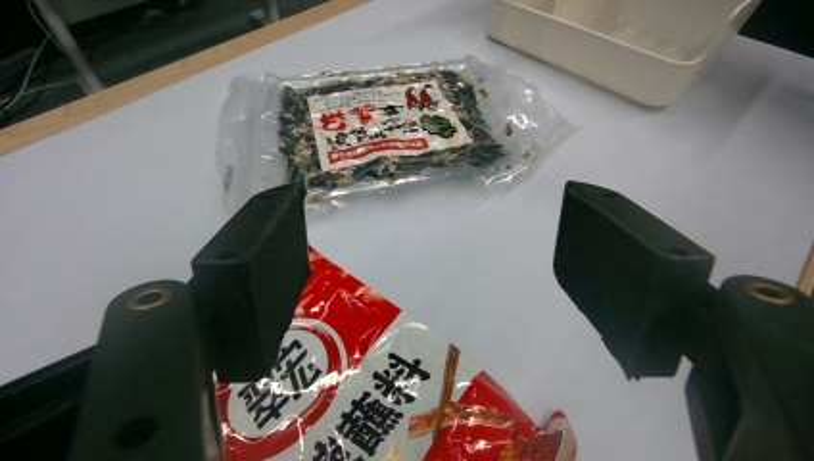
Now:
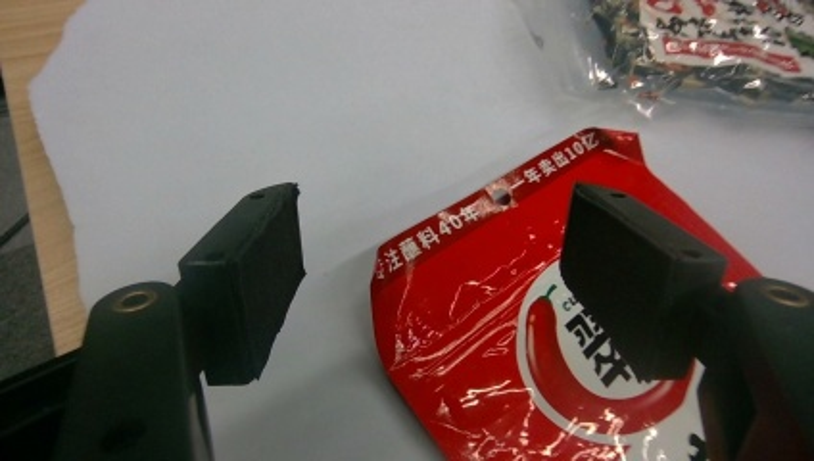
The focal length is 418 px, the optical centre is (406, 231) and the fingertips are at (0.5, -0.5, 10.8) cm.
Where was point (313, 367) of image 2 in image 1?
out of view
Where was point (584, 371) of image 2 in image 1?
[245, 423]
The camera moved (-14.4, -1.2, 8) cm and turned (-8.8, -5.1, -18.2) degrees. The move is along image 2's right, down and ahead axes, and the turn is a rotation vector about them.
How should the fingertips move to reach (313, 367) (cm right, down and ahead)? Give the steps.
In image 1: out of view, so can't triangulate
Depth by eye ≈ 13.6 cm
Right of the camera = (x − centre x) × depth ÷ focal length = (313 − 406) × 13.6 ÷ 418 = -3.0 cm
Down from the camera = (y − centre y) × depth ÷ focal length = (367 − 231) × 13.6 ÷ 418 = 4.4 cm
Offset = (right, down, depth) − fingertips = (-3.0, 4.4, 13.6) − (0.5, -0.5, 10.8) = (-3.5, 4.9, 2.8) cm
Between the fingers? no
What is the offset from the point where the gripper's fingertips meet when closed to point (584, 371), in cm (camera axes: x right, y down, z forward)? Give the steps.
In image 1: (245, 423)
Lens distortion: small
Without the rotation = (245, 423) rotated by (8.8, 5.1, 18.2) degrees = (255, 298)
Disparity in x = 255 − 584 = -329 px
Pixels from centre = 255 − 406 = -151 px
Depth = (focal length × move right − pixels from centre × move ahead) ÷ disparity = (418 × (-14.4) − (-151) × 8) ÷ (-329) = (-6019.2 − (-1208)) ÷ (-329) = -4811.2 ÷ (-329) = 14.6 cm
Right of the camera = (x − centre x) × depth ÷ focal length = (584 − 406) × 14.6 ÷ 418 = 6.2 cm
Down from the camera = (y − centre y) × depth ÷ focal length = (371 − 231) × 14.6 ÷ 418 = 4.9 cm
Offset = (right, down, depth) − fingertips = (6.2, 4.9, 14.6) − (0.5, -0.5, 10.8) = (5.7, 5.4, 3.8) cm
Between the fingers? no
